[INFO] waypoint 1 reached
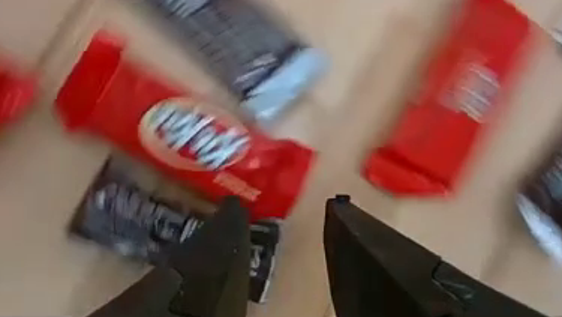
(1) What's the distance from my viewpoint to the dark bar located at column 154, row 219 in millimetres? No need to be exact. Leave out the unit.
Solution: 166
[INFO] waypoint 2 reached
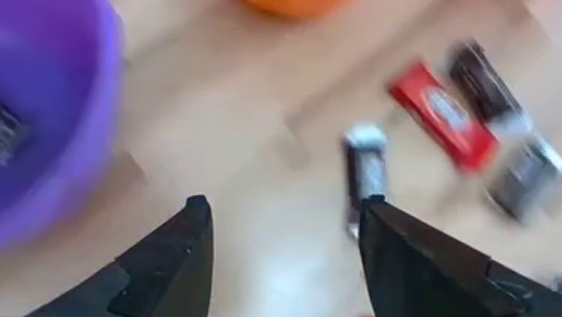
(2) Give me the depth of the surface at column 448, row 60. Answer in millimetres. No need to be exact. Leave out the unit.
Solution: 372
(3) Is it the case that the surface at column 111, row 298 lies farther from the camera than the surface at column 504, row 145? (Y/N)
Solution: N
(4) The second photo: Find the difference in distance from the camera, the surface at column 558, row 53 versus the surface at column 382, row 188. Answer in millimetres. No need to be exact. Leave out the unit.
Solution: 59
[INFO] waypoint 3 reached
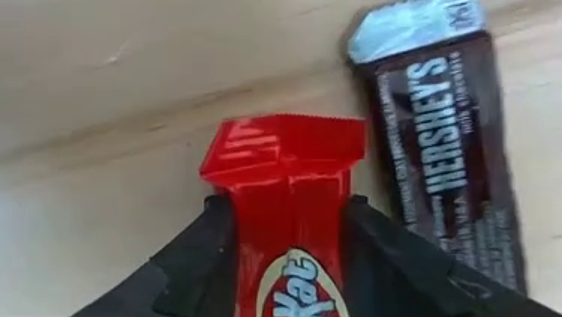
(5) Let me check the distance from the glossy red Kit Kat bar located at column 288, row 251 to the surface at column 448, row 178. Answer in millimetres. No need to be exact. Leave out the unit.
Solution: 44
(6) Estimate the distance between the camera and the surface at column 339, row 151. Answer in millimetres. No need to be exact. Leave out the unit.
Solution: 98
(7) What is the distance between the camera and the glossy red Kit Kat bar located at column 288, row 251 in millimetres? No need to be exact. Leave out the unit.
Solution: 98
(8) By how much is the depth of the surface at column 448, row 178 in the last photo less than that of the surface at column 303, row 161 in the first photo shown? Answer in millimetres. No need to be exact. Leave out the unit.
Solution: 61
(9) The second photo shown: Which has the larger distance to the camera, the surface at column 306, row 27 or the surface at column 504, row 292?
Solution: surface at column 306, row 27
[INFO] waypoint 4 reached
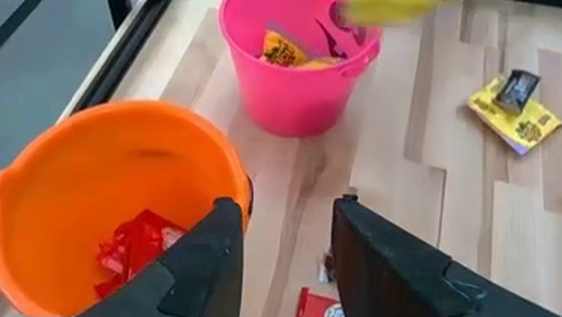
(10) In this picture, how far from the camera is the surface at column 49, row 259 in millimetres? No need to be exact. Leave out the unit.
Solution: 339
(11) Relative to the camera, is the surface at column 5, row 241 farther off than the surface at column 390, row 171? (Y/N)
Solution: N
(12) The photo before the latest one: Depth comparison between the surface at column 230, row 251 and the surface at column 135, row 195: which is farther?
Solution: surface at column 135, row 195
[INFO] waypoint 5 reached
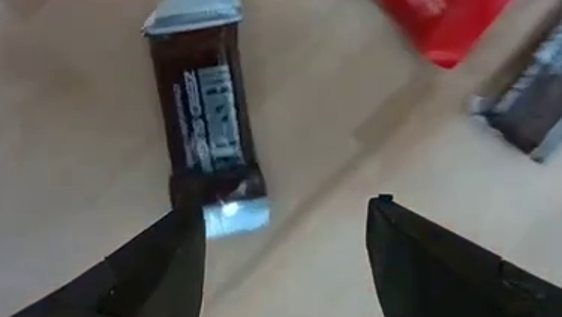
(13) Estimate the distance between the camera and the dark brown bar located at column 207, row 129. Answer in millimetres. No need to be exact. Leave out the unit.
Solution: 151
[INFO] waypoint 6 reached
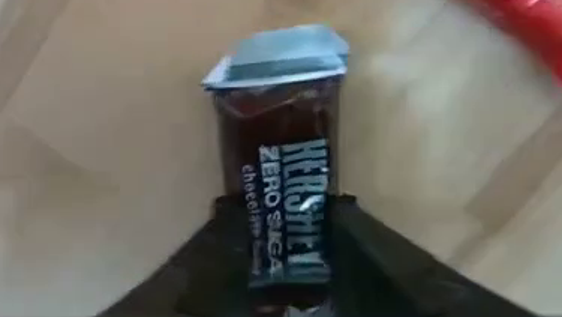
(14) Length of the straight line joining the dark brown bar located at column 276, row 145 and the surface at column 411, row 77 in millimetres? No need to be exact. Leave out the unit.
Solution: 34
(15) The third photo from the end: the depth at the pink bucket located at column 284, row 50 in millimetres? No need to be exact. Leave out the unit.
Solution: 491
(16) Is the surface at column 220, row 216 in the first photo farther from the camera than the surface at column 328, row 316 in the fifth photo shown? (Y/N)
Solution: N
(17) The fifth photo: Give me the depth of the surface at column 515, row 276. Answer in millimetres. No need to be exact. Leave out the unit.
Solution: 73
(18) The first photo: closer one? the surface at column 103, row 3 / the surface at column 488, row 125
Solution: surface at column 103, row 3
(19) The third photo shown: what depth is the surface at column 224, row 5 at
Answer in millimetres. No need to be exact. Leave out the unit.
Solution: 107
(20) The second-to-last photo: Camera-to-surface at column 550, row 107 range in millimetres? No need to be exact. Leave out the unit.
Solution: 161
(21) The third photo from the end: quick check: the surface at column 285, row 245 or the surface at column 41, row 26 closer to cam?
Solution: surface at column 285, row 245
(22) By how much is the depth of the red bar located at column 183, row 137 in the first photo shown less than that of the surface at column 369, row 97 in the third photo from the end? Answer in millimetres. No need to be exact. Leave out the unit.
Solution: 369
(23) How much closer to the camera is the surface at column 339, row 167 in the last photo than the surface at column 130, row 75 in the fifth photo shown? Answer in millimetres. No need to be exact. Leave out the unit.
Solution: 39
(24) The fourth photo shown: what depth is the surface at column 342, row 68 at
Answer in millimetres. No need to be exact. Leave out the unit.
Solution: 404
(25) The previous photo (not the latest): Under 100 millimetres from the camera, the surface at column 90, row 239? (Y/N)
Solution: N
